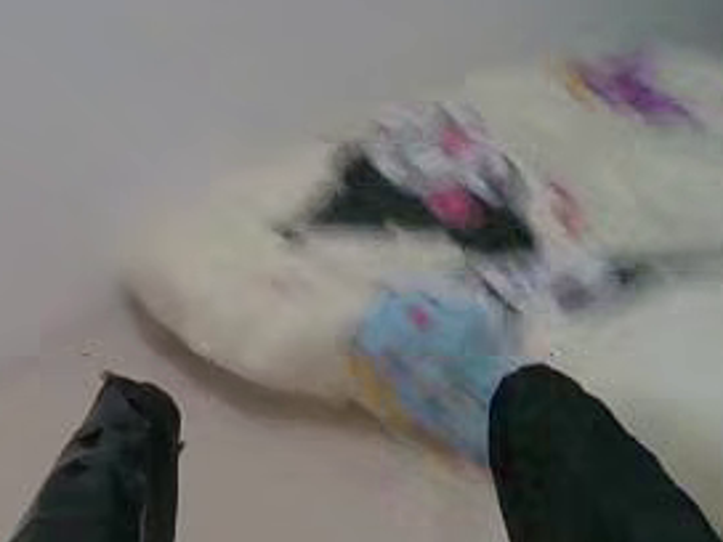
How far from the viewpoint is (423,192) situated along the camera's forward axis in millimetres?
904

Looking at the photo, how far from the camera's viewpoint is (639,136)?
0.980m

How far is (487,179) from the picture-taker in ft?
3.019

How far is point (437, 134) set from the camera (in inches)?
37.70

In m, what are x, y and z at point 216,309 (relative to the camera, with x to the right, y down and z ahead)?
(-0.106, 0.028, 0.796)

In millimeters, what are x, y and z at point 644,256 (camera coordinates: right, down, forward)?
(207, -10, 845)

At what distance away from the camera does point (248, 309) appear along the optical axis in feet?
2.569

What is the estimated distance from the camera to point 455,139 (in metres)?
0.955

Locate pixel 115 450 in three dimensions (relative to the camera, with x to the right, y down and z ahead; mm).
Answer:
(-20, 14, 86)

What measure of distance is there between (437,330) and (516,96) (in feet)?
1.247

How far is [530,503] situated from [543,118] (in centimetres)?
91.9

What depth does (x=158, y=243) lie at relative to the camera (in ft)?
2.883

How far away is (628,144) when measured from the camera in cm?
97.1

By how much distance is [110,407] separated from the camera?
0.306 feet
